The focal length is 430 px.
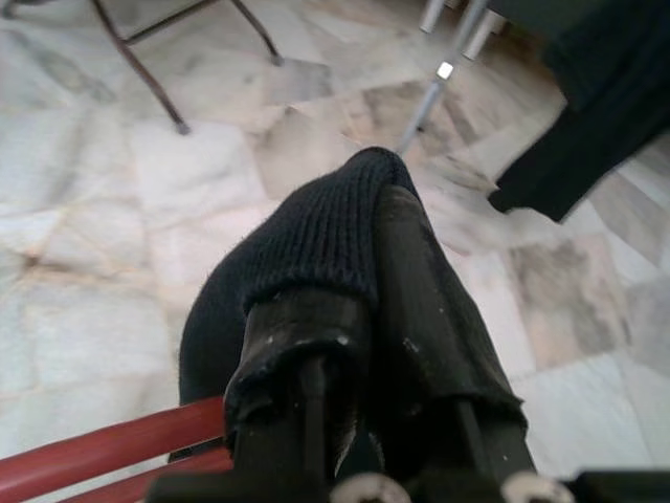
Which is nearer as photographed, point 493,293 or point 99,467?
point 99,467

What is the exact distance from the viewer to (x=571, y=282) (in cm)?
103.2

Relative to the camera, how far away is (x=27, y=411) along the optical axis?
26.87 inches

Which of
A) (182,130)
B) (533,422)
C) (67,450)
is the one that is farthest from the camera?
(182,130)

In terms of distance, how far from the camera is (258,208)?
37.30 inches

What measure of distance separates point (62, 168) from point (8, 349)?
0.387 metres

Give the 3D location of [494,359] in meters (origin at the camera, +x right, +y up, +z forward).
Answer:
(0.031, -0.023, 0.084)

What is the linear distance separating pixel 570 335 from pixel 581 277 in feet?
0.571

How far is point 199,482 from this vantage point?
0.051m

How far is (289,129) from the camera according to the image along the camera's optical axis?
1078 millimetres

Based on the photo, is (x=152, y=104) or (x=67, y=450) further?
(x=152, y=104)

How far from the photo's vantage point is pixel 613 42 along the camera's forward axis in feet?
1.890

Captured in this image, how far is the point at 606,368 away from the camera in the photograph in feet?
3.063

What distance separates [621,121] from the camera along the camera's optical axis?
2.296ft

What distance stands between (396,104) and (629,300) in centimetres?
79.3

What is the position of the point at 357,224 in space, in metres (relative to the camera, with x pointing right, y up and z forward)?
(0.003, 0.003, 0.067)

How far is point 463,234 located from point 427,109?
32.2cm

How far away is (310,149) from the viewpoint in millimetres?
1060

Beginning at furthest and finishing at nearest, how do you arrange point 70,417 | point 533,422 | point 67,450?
point 533,422 → point 70,417 → point 67,450

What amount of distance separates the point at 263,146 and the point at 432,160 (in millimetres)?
449

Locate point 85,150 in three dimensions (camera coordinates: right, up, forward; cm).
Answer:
(-55.2, 21.0, 92.8)

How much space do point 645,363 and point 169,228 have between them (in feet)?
3.611

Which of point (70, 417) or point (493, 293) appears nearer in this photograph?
point (70, 417)
